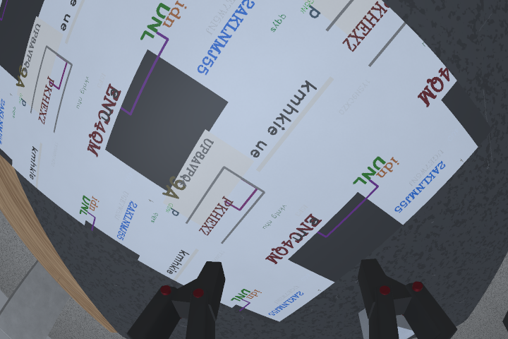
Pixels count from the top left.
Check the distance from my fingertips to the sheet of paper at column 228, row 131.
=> about 7.2 cm
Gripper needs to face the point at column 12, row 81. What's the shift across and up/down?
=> 17.6 cm to the left, 10.1 cm up
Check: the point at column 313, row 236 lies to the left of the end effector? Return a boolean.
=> false
